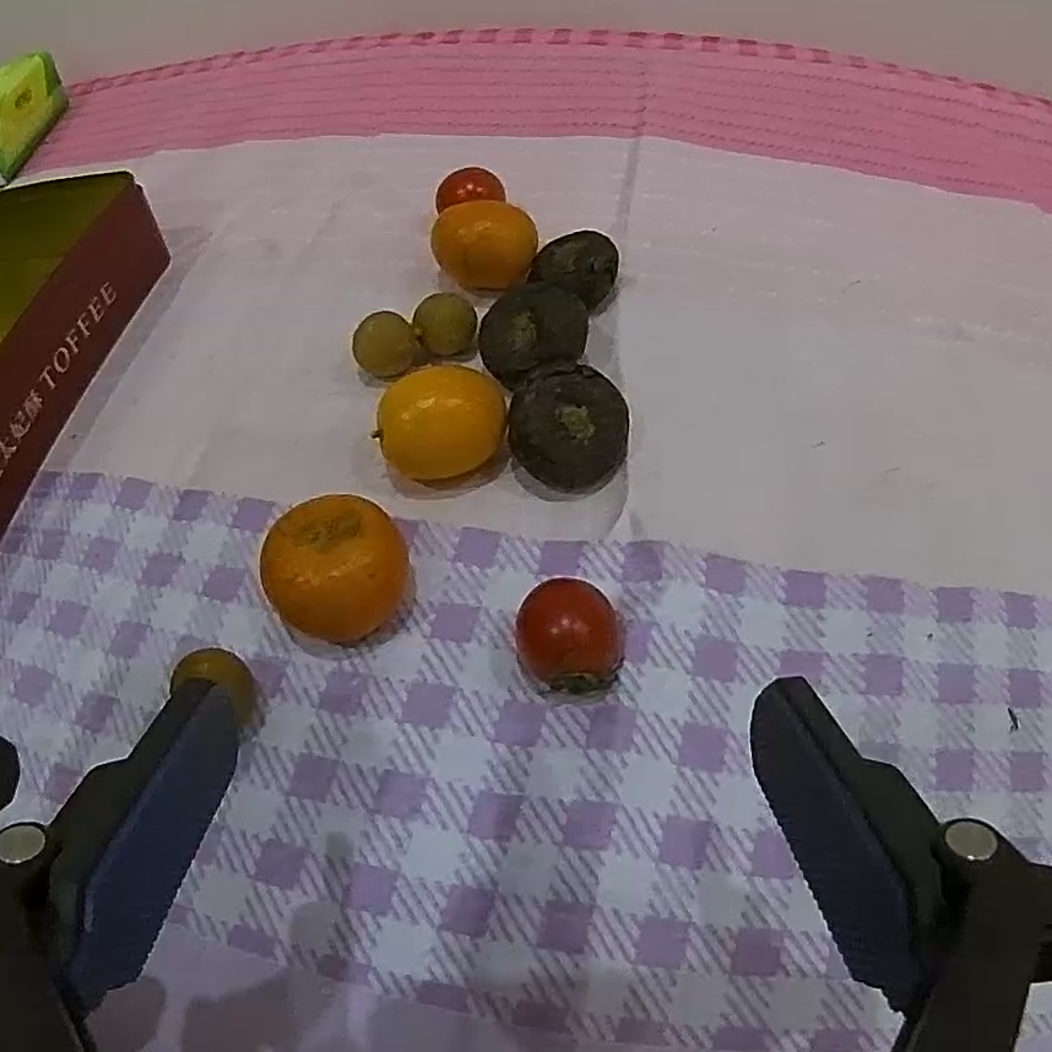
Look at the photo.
To fit around the red tomato at (570,632), the fingers should spread 2.7 centimeters.
